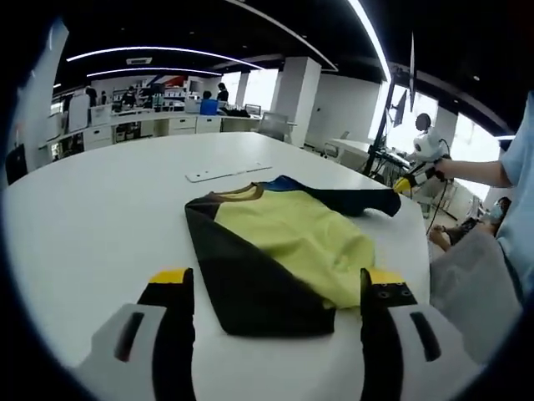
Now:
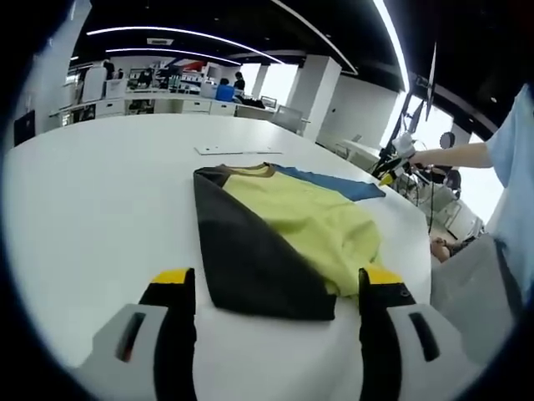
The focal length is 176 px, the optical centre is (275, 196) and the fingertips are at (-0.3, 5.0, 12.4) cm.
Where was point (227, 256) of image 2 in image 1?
[227, 287]
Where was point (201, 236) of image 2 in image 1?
[201, 271]
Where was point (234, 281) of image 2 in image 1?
[237, 309]
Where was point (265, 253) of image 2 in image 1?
[262, 280]
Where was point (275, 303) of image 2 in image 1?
[277, 324]
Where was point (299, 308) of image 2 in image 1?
[300, 326]
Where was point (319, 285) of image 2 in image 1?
[317, 301]
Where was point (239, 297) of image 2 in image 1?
[242, 322]
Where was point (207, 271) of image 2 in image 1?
[211, 303]
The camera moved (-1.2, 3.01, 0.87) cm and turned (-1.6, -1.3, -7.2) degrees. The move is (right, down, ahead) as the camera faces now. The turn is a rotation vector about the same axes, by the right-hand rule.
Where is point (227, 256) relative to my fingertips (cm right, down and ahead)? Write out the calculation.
In image 1: (227, 287)
Lens distortion: too large to triangulate
Depth: about 16.9 cm
Right of the camera: about -4.9 cm
Down from the camera: about 6.2 cm
Offset = (right, down, depth) - fingertips = (-4.9, 6.2, 16.9) - (-0.3, 5.0, 12.4) = (-4.6, 1.2, 4.5) cm
Between the fingers? no
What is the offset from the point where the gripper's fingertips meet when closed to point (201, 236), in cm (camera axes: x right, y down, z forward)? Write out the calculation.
In image 1: (201, 271)
Lens distortion: too large to triangulate
Depth: about 17.9 cm
Right of the camera: about -8.1 cm
Down from the camera: about 4.4 cm
Offset = (right, down, depth) - fingertips = (-8.1, 4.4, 17.9) - (-0.3, 5.0, 12.4) = (-7.8, -0.6, 5.5) cm
Between the fingers? no
